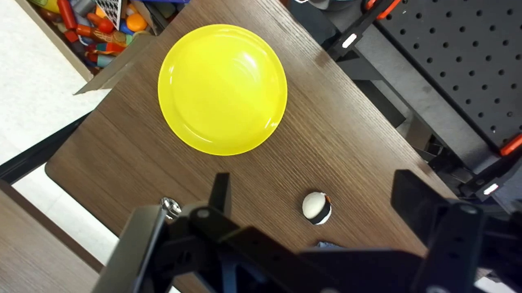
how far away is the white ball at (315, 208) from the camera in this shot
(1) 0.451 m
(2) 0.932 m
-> 1
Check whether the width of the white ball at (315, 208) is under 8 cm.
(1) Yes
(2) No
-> 1
